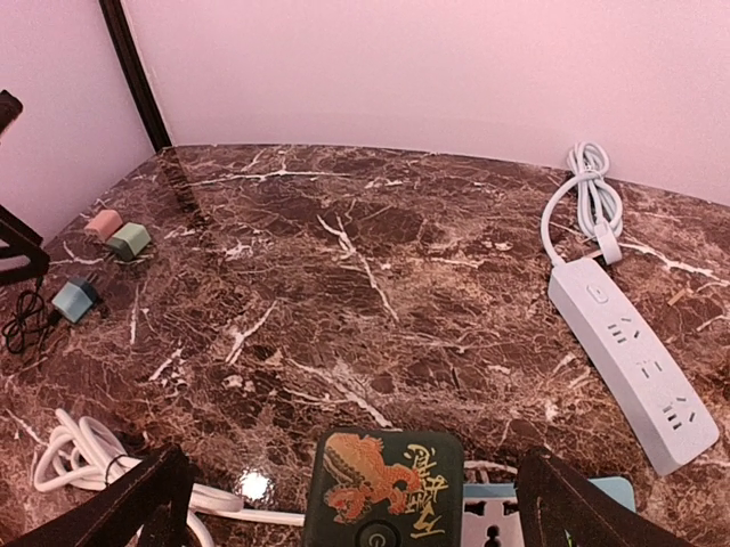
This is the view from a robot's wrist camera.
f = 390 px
[request] Within the frame, could more equal-width items be lined up side by side to the right of the white power strip than to its left?
[reply] No.
[request] In the camera's view, should the gripper head left or right to get from the dark green plug to the white power strip?
[reply] Right.
[request] With a gradient filter shading the upper part of the frame, which of the dark green plug or the white power strip receives heavier shading?
[reply] The dark green plug.
[request] Which way, left or right, should a helper shove the dark green plug, as seen by the camera, so the gap between it and the gripper grows?
[reply] Left.
